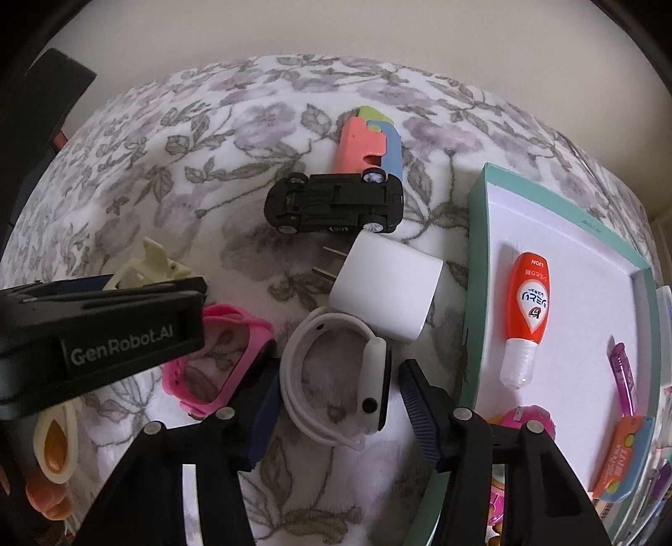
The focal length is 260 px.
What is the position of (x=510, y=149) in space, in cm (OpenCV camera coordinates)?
(16.1, -13.8, 17.6)

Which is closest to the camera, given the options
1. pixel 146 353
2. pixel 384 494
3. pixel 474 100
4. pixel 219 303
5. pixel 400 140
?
pixel 146 353

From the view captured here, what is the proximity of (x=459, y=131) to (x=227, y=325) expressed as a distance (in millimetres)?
239

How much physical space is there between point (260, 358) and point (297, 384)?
0.068 ft

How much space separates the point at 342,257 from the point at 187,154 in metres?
0.180

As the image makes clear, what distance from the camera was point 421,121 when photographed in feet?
0.597

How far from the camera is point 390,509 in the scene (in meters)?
0.098

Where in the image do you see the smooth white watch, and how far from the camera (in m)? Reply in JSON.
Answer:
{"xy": [336, 378], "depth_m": 0.121}

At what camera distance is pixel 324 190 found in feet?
0.422

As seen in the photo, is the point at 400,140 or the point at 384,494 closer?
the point at 384,494

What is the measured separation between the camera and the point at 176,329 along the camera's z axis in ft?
0.248

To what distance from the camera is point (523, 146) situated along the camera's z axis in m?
0.180

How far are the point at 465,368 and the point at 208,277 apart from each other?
0.480 feet

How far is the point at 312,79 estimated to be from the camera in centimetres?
21.3

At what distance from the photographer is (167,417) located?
4.45 inches

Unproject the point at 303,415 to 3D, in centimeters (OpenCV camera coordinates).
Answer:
(-1.5, 4.9, 9.8)

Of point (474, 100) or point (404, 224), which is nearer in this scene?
point (404, 224)

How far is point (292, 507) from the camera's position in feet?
0.326
